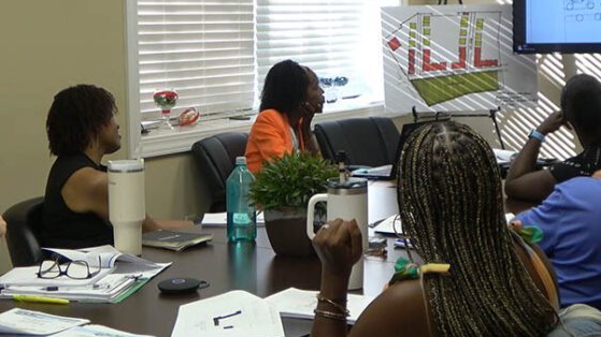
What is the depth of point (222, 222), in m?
3.256
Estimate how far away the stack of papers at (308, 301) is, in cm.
228.9
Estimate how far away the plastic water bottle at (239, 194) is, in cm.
294.7
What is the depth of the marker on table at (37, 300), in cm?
235.5
